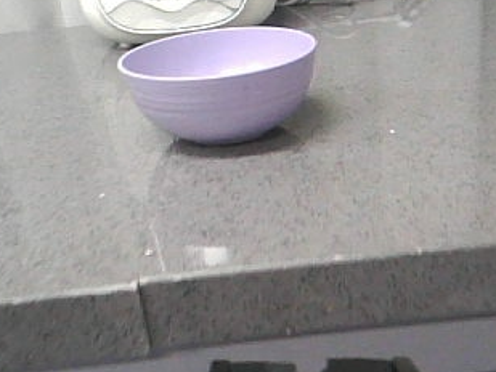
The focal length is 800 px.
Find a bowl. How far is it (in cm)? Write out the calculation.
Pixel: (215, 87)
Endpoints: (132, 95), (311, 77)
Size in the image = √((311 − 132)² + (95 − 77)²) = 180 px
True size ≈ 11.5 cm
Distance from the camera = focal length × true size / size in the image = 800 × 11.5 / 180 = 51.1 cm
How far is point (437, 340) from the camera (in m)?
0.413
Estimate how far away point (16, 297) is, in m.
0.378
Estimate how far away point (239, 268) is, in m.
0.383
